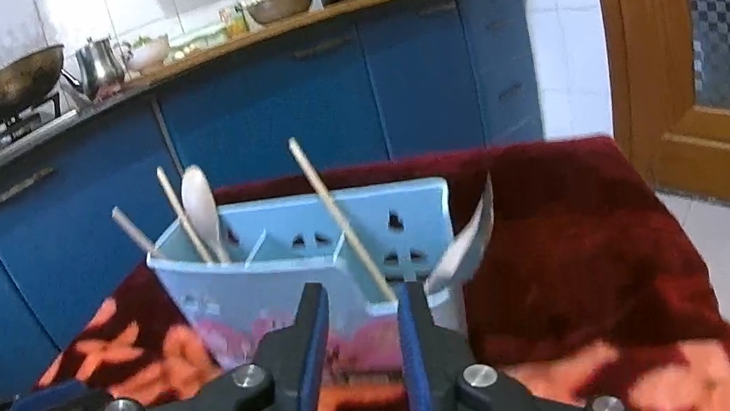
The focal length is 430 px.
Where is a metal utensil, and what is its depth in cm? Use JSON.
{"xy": [197, 195], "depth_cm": 28.6}
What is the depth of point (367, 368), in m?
0.245
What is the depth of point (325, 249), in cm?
28.4
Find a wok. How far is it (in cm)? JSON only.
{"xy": [22, 84], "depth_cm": 61.7}
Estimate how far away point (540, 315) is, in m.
0.270
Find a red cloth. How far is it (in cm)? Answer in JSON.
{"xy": [589, 296], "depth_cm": 26.1}
